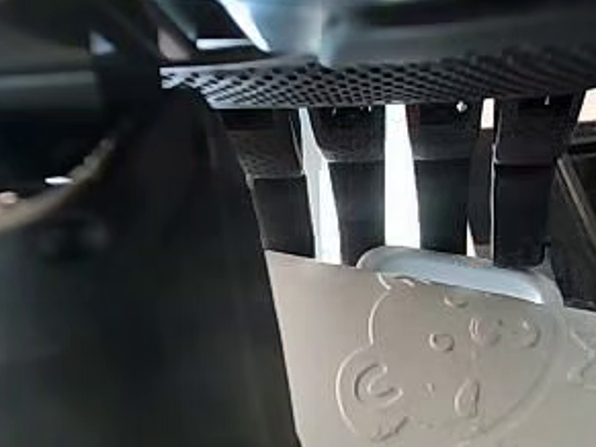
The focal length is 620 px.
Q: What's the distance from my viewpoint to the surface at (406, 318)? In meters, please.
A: 0.106
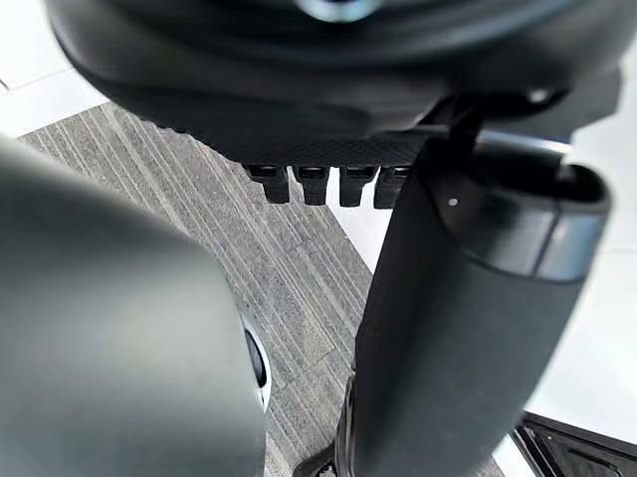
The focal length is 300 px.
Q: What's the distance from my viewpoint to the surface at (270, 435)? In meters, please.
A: 0.532
